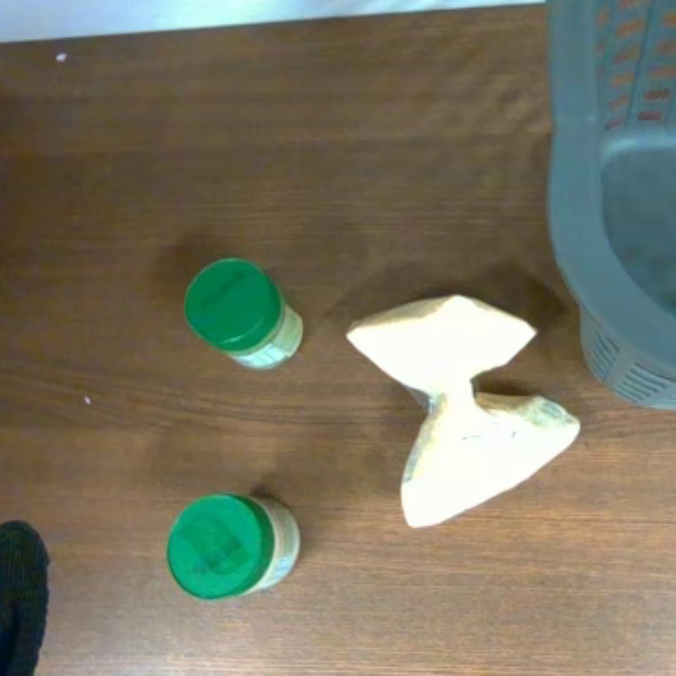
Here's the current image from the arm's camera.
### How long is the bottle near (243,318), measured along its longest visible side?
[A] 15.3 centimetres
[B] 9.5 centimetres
B

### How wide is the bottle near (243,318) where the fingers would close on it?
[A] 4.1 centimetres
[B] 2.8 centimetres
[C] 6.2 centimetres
C

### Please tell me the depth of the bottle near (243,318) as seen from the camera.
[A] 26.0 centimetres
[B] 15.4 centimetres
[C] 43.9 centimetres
C

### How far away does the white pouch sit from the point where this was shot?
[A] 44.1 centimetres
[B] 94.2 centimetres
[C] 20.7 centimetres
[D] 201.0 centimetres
A

